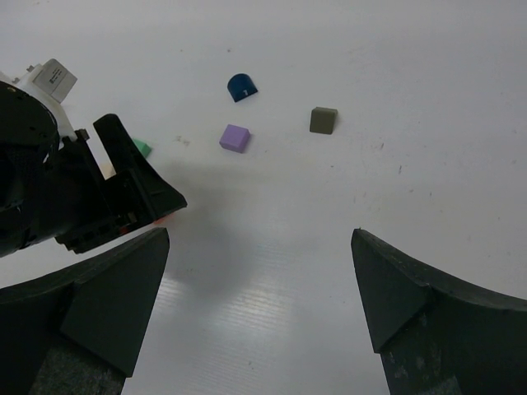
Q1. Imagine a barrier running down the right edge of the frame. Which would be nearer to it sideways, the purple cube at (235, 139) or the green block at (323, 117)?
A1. the green block

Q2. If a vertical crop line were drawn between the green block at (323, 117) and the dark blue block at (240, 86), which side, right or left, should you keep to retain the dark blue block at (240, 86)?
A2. left

